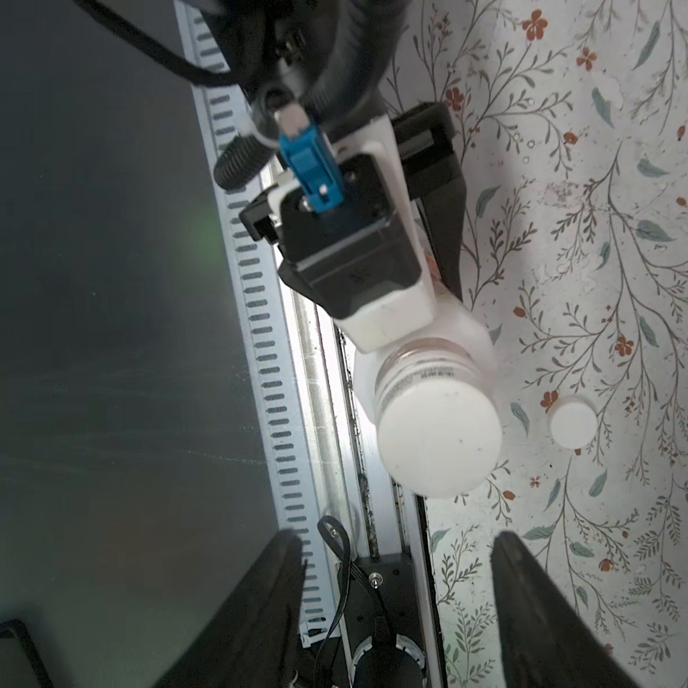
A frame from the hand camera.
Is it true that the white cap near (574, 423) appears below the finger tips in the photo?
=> No.
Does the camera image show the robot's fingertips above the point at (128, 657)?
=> Yes.
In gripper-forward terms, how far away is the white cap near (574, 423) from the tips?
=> 198mm.
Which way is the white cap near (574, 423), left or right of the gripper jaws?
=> Right.
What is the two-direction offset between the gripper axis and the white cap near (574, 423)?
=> 148mm to the right / 118mm down.
